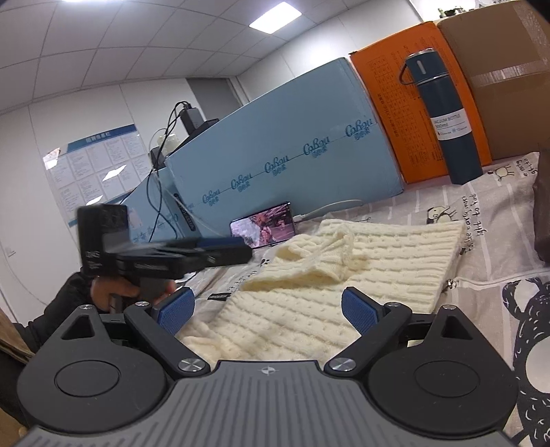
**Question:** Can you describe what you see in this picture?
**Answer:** I see a bed with a printed sheet, a cream cloth spread on it, a padded headboard, a bottle, a device with a lit screen, and a hand holding a black device on the left.

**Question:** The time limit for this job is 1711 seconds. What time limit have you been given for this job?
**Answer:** My time limit is 1711 seconds.

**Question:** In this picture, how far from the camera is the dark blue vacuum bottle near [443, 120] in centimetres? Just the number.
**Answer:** 29.9

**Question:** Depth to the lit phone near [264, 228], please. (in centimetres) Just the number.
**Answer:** 50.7

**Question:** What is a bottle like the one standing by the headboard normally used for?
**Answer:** It is normally used for holding drinks.

